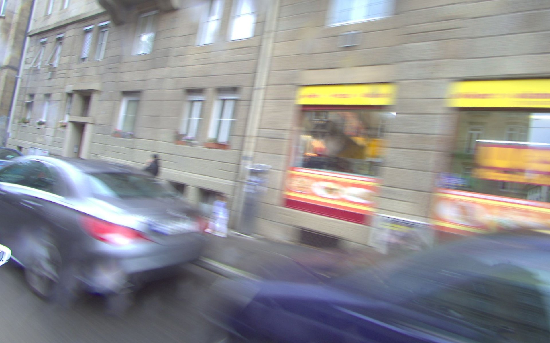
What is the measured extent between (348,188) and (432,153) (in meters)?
1.83

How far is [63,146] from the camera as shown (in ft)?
44.0

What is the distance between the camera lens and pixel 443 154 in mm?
5330

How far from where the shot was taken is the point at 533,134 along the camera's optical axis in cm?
813

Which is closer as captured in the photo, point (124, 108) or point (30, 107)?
point (124, 108)

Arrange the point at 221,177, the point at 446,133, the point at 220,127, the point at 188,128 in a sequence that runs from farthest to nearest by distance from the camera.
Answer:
the point at 188,128, the point at 220,127, the point at 221,177, the point at 446,133

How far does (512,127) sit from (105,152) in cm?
1403

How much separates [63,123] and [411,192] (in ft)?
51.0

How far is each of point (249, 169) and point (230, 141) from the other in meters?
1.50

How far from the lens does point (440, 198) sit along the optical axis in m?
5.43

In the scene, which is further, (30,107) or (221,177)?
(30,107)

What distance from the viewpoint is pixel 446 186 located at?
5.47 meters

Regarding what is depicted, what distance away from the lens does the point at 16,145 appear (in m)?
16.5

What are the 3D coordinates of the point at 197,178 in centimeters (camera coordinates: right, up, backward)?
(-240, 2, -858)

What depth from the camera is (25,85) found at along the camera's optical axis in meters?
16.7

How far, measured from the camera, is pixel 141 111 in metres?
10.6

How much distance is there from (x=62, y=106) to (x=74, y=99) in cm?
168

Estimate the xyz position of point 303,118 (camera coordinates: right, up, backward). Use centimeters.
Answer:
(73, 157, -760)

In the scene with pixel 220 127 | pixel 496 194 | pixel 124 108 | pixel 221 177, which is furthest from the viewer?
pixel 124 108

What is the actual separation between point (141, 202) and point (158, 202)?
0.66 feet

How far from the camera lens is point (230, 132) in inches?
353

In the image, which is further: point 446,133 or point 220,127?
point 220,127

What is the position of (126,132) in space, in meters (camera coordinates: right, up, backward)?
(-6.22, 1.85, -11.72)
